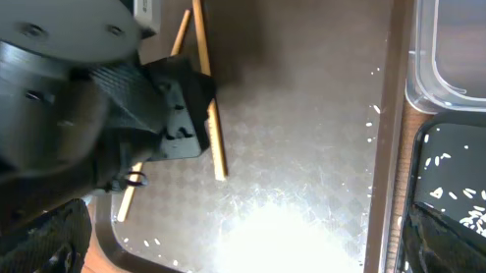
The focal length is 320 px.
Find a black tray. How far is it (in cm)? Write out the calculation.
Position in the image: (466, 135)
Edge pixels: (481, 114), (481, 206)
Size in the image = 206 - 114 = 92 px
Real size ~ 6.5 cm
Depth = focal length * real size / size in the image = 320 * 6.5 / 92 = 22.6 cm
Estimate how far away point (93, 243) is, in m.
0.380
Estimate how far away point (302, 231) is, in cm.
27.6
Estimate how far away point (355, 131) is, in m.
0.258
